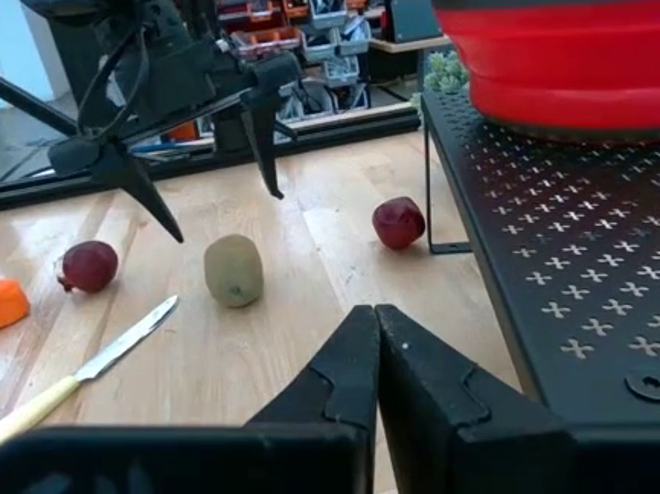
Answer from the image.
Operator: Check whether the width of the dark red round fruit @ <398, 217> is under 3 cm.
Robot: no
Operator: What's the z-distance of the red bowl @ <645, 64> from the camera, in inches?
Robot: approximately 7.8 in
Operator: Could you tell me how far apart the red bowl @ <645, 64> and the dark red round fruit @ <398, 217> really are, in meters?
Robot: approximately 0.242 m
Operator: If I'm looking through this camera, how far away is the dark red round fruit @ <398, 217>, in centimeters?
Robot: approximately 42.5 cm
